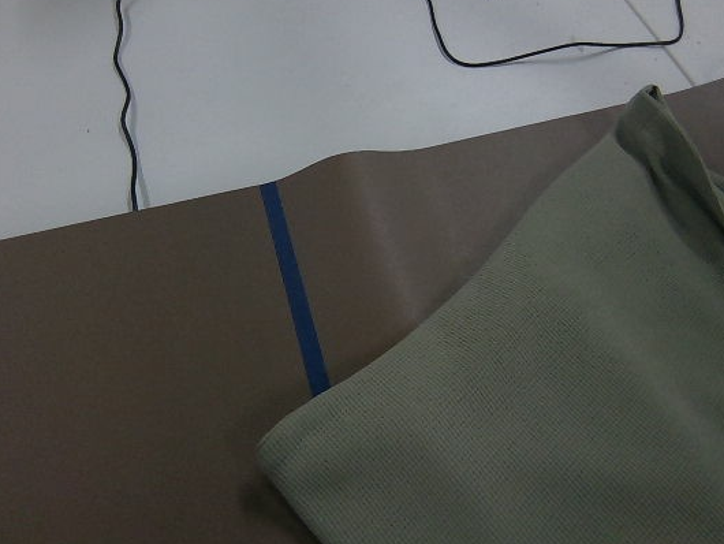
- Would you say the spot at x=191, y=357 lies more than 16 cm from where the camera is? Return a boolean.
= true
- Is the spot at x=631, y=71 less than 24 cm from the camera? Return a boolean.
= false
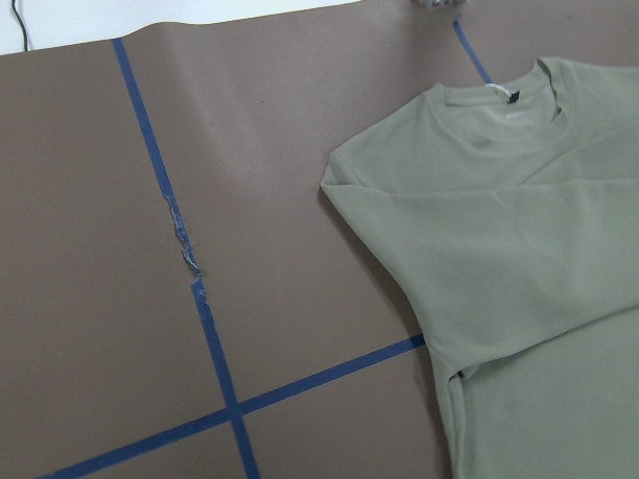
- Would you say the spot at x=28, y=446 lies more than 55 cm from where the camera is? Return a boolean.
= false
- Is the spot at x=425, y=119 less than 76 cm from the camera? Return a boolean.
= true
